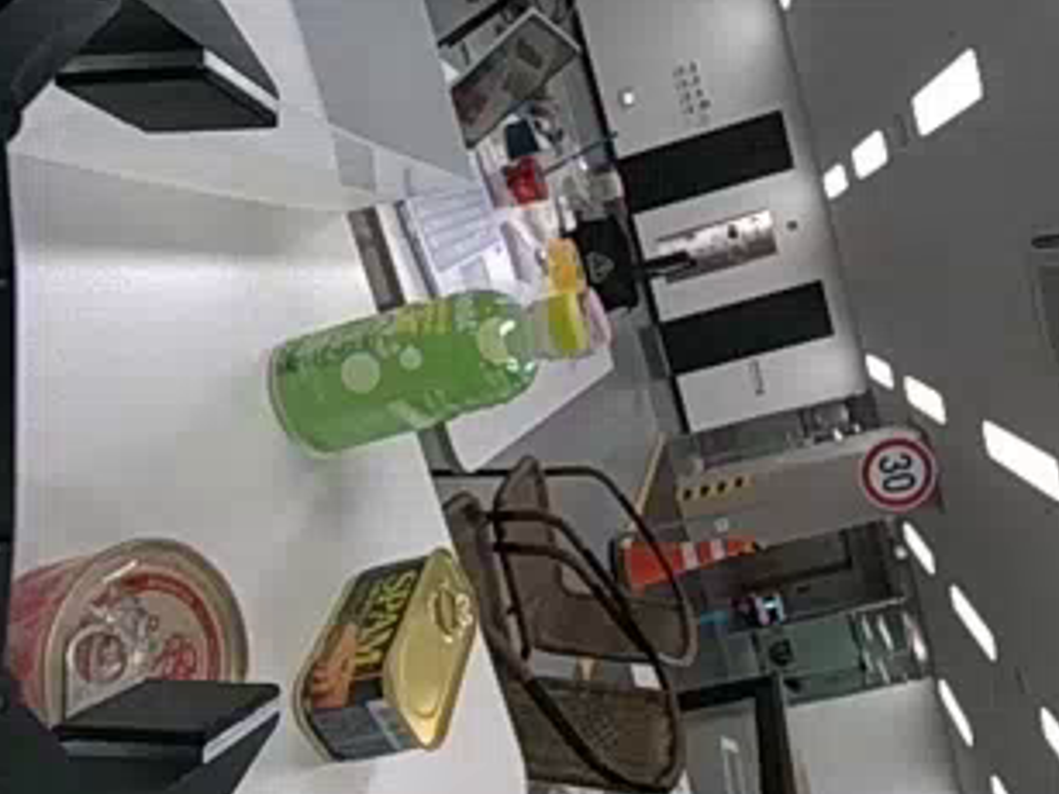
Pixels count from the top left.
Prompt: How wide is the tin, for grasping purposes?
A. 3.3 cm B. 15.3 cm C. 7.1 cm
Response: C.

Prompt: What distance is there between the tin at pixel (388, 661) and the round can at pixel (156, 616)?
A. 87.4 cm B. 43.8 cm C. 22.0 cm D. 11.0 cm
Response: D.

